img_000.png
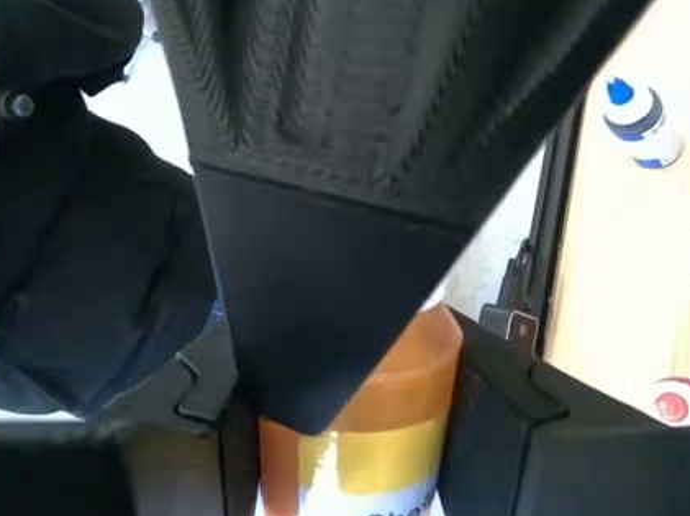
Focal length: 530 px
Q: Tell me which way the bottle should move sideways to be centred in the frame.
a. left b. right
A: a.
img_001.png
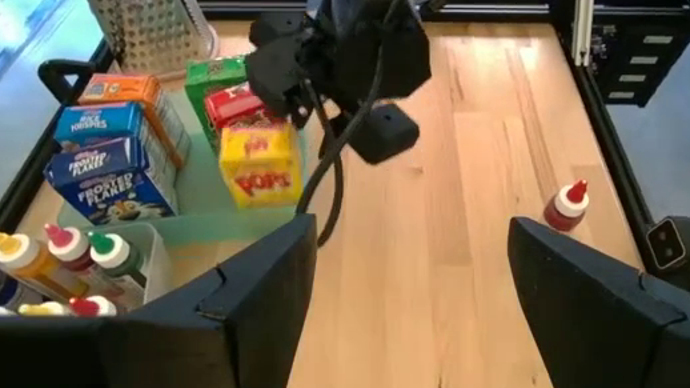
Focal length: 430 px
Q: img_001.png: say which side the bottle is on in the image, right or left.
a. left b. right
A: a.
